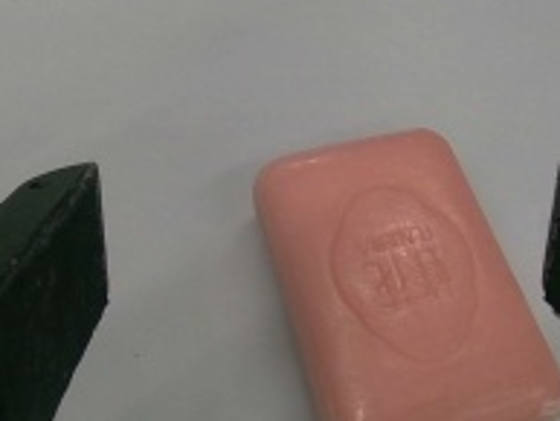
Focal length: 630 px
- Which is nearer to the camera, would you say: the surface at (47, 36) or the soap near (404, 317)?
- The soap near (404, 317).
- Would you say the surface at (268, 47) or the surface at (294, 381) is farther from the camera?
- The surface at (268, 47).
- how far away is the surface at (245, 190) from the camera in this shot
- 18.6 cm.
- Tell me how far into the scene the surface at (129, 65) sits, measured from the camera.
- 20.4 cm.
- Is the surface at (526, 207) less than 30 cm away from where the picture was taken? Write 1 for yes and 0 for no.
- 1
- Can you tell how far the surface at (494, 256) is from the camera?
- 15.0 cm.
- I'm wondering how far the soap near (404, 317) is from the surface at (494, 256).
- 2.8 cm.
